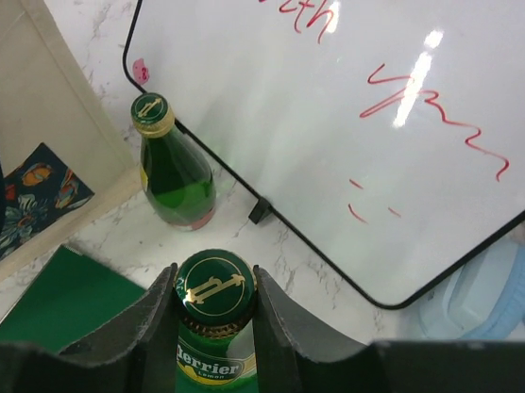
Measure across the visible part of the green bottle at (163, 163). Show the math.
True size ≈ 5.1 cm
Edges: (140, 176), (195, 148)
Size in the image = sqrt((195 - 140)^2 + (176 - 148)^2) = 62 px
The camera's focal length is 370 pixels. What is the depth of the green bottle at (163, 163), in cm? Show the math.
Distance from the camera = focal length * true size / size in the image = 370 * 5.1 / 62 = 30.4 cm
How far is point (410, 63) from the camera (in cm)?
27.6
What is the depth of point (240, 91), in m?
0.369
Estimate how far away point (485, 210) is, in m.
0.276
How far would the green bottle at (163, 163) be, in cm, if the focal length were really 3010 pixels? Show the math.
Distance from the camera = focal length * true size / size in the image = 3010 * 5.1 / 62 = 247.6 cm
